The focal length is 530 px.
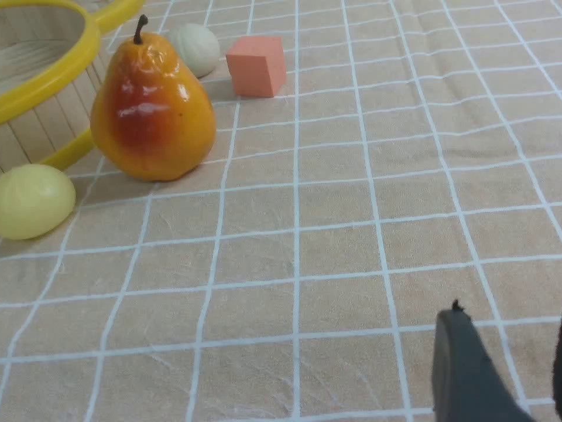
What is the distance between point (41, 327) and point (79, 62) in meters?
0.19

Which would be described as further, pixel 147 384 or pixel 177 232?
pixel 177 232

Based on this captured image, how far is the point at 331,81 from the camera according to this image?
44.0 centimetres

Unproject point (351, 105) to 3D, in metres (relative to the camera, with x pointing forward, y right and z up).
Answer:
(0.406, 0.054, 0.081)

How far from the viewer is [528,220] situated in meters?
0.29

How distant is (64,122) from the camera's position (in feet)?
1.28

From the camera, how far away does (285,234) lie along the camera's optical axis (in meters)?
0.31

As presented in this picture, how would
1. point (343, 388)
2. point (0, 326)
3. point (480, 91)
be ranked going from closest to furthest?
point (343, 388), point (0, 326), point (480, 91)

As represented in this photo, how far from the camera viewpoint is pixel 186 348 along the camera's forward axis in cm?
26.5

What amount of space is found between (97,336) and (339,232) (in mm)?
142

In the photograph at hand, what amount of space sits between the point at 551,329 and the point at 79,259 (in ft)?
0.86

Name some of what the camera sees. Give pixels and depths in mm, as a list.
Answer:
- yellow bun [28,200]: 331 mm
- off-white bun [195,48]: 455 mm

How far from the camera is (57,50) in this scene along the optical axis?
19.33 inches

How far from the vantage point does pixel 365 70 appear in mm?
444

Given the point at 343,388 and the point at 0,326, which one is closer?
the point at 343,388

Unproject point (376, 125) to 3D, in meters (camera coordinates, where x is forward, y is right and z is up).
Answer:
(0.381, 0.069, 0.062)

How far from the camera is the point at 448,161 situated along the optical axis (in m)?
0.34

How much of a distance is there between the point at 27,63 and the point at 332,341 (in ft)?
1.30
